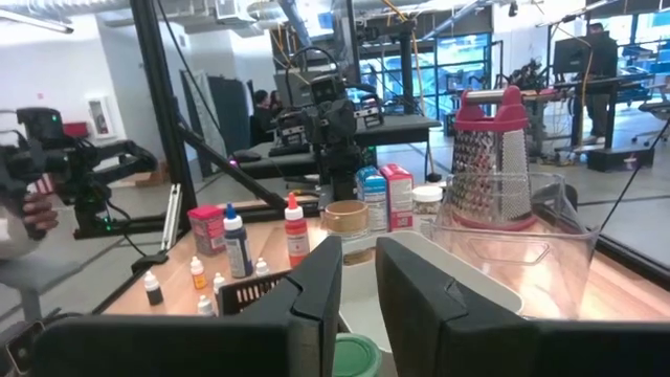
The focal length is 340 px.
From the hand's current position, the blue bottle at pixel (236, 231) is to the left.
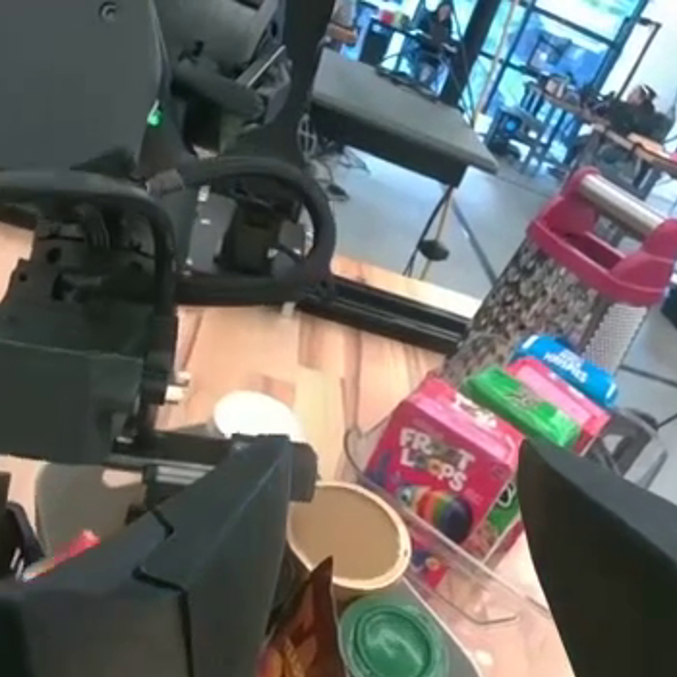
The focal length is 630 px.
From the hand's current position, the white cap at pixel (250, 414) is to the left.
